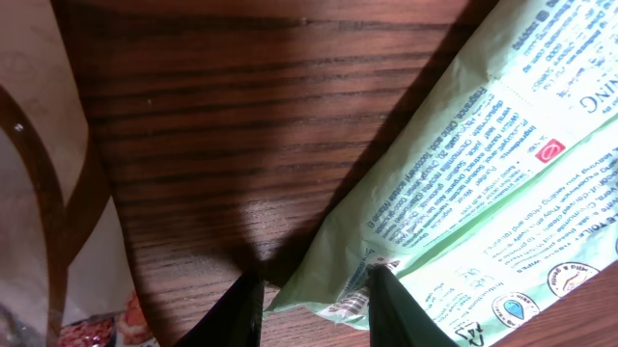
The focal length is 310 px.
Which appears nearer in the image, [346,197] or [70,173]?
[70,173]

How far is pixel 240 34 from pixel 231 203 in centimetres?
4.3

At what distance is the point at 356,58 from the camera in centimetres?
7.5

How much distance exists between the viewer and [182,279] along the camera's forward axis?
95 mm

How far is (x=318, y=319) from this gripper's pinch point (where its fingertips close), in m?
0.031

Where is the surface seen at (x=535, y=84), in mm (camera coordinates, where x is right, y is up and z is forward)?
(48, 19, 66)

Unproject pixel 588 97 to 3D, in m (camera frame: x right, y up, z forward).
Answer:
(0.060, 0.016, 0.066)

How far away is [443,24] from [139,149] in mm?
80

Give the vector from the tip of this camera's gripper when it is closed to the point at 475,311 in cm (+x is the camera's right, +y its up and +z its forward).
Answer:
(5.4, -1.1, 0.5)

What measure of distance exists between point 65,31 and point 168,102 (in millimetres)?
22

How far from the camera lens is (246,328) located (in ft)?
0.240

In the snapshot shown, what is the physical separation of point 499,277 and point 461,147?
47mm

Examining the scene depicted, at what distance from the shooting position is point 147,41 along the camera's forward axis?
0.065 meters

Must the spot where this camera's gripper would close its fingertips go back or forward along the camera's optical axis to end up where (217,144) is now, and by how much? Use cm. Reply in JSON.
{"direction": "back", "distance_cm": 1.7}

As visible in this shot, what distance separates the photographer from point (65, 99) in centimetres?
6.2

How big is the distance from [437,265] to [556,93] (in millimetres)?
53

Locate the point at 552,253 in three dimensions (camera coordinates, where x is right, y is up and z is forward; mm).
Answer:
(70, -23, 90)

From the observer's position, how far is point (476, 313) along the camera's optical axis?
0.100 meters

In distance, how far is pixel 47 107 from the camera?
61 millimetres

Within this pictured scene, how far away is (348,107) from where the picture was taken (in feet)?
0.265

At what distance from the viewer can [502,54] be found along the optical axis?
65 millimetres

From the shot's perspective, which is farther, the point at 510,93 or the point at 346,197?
the point at 346,197

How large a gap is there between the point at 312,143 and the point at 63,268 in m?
0.066

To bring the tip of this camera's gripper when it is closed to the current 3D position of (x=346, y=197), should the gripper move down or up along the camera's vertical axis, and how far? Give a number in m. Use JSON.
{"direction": "up", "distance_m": 0.027}

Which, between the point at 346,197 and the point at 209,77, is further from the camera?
the point at 346,197
